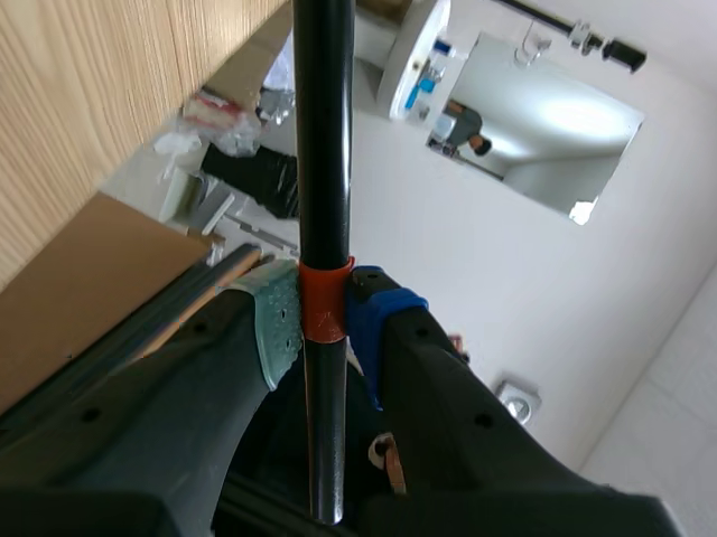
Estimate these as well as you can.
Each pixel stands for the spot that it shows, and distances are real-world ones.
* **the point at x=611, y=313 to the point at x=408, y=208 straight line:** 3.9 ft.
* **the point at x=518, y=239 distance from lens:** 7.4 ft.
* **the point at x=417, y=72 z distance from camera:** 6.5 ft.
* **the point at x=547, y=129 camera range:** 7.0 ft.
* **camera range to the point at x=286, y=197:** 6.7 ft.
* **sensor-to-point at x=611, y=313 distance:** 7.5 ft.
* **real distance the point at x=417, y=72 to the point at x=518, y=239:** 3.2 ft.
